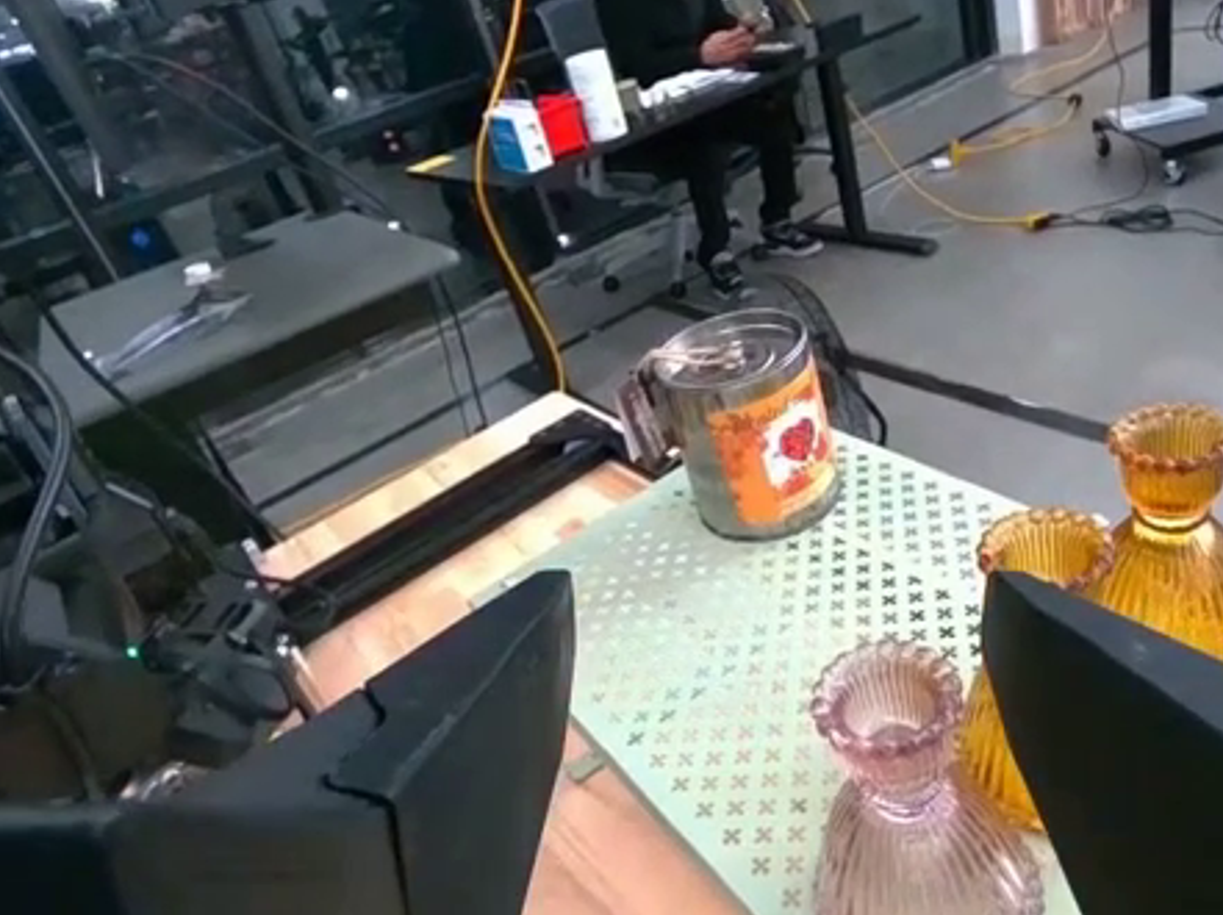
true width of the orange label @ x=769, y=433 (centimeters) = 5.6
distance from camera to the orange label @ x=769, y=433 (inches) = 16.3
